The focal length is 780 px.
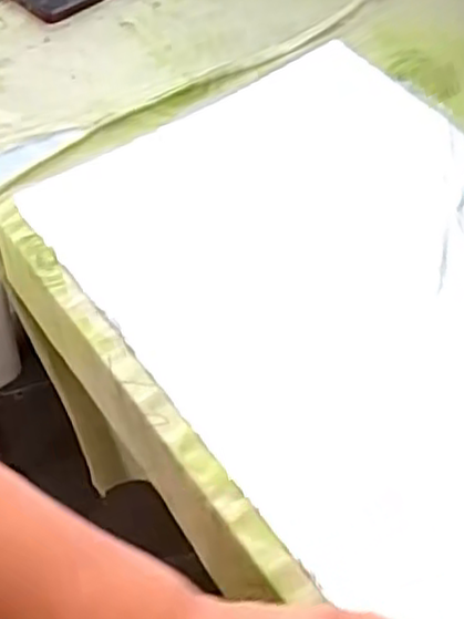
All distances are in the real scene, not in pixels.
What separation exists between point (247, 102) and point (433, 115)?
0.141 metres

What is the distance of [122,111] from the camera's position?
60.0 centimetres

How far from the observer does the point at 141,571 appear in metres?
0.319

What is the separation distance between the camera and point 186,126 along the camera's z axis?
0.590m

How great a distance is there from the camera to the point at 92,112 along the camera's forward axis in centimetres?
60.1

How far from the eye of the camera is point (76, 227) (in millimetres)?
576

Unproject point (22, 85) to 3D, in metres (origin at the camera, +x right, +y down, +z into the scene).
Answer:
(-0.172, -0.183, 0.629)

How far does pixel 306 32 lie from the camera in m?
0.665

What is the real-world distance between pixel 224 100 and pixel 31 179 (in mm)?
164

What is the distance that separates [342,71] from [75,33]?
23.9cm

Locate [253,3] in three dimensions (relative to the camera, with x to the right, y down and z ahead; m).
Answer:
(0.017, -0.265, 0.680)

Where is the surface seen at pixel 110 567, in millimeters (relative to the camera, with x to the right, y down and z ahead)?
(-50, 104, 315)

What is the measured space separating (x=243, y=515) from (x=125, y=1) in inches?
19.57

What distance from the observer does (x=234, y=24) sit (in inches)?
26.31

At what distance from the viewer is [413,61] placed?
64.8 centimetres

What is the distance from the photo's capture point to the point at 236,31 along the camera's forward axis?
668 mm
